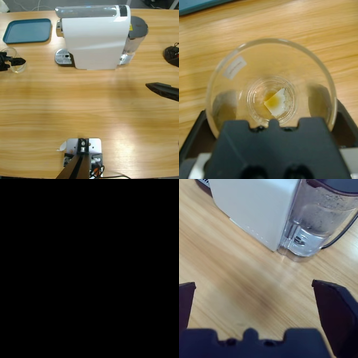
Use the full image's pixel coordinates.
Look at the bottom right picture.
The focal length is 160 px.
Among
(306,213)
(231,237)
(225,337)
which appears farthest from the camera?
(231,237)

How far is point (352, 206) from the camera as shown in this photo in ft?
0.658

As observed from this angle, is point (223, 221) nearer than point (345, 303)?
No

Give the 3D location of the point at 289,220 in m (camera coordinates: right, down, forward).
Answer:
(0.030, -0.071, 0.257)

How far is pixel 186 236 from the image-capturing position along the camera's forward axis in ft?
1.083

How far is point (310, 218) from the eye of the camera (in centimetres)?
23.0

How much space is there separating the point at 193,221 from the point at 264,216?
170 mm

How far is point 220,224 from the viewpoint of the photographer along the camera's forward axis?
1.149ft

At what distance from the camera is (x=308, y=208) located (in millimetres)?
219

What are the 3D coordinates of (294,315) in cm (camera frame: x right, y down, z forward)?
(4.9, 8.6, 29.2)

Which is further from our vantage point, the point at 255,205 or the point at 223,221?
the point at 223,221

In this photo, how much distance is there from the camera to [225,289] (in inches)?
11.60

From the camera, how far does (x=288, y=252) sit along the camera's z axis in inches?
12.80

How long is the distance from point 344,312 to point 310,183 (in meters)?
0.155

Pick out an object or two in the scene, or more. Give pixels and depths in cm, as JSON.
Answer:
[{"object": "white coffee machine", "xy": [251, 192], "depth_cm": 25.4}]

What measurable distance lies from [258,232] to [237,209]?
0.188 ft

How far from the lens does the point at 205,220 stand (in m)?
0.350
